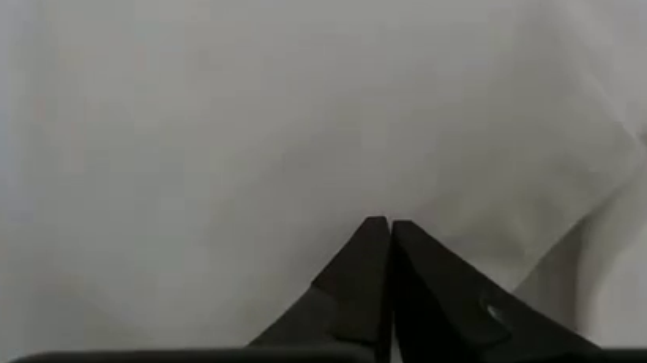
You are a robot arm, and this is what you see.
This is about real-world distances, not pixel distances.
distance from point (407, 33) to point (207, 164)?
Answer: 5.8 centimetres
What depth would a depth sensor at the camera report for point (404, 155)?
Answer: 12.2 centimetres
What's the range from the camera to point (505, 67)?
Answer: 12.4 centimetres
Distance from camera to point (155, 70): does it exceed 6.8 centimetres?
Answer: yes
Quick one: depth of point (84, 134)?
Answer: 11.7 centimetres
Could you estimate how far point (407, 33) is from the camera?
Answer: 12.4 centimetres
Based on this photo, what's the distance between point (155, 70) and point (505, 67)?
Answer: 8.5 centimetres
